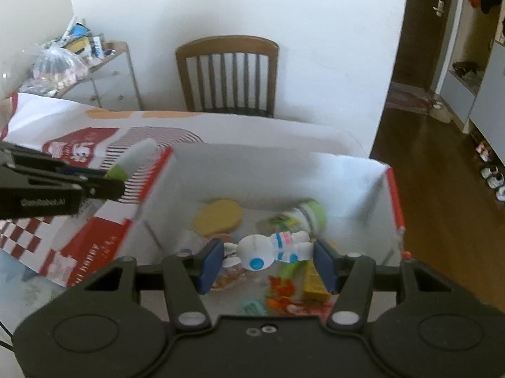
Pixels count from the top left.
Q: Which has the larger distance to the camera, the yellow disc or the white astronaut figurine? Answer in a sentence.
A: Of the two, the yellow disc and the white astronaut figurine, the farther is the yellow disc.
Q: How long is it, the yellow disc? Measure in cm. Answer in a sentence.
A: From one end to the other, the yellow disc is roughly 7.4cm.
